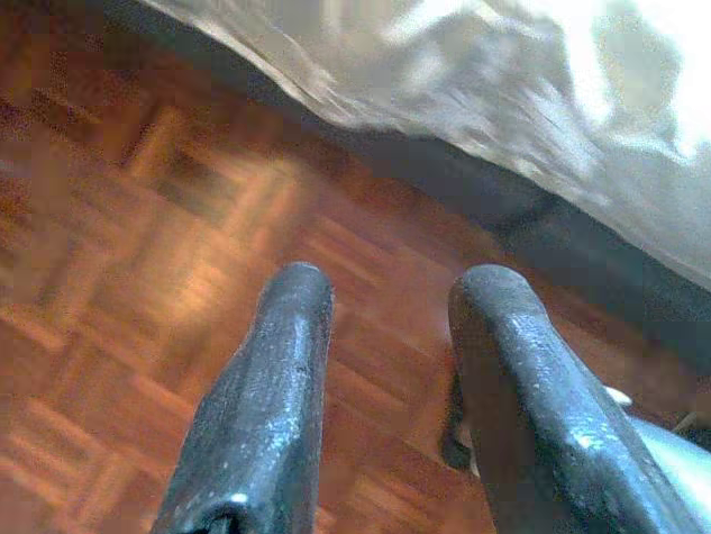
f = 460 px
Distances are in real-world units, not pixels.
For the log: distance between point column 264, row 56 and point column 118, row 168?
Answer:
Estimated: 0.457 metres.
Which sits closer to the camera, point column 92, row 326 or point column 512, row 180, in this frame?
Answer:
Point column 512, row 180 is closest.
Find the depth of point column 668, row 143.
Answer:
Close to 0.276 metres.
Which is further off, point column 264, row 56 or point column 518, row 74?
Answer:
The more distant is point column 264, row 56.
please estimate depth for point column 118, row 168
Answer:
It's about 0.725 metres away.
What is the true 3D distance from point column 565, row 213 to point column 518, row 74?
Answer:
Close to 0.163 metres.
Let me know the depth of point column 565, row 213.
Answer:
The camera is 0.401 metres from point column 565, row 213.
Give an estimate of the distance between point column 668, row 143 and point column 512, row 180.
Answer:
My estimate is 0.137 metres.
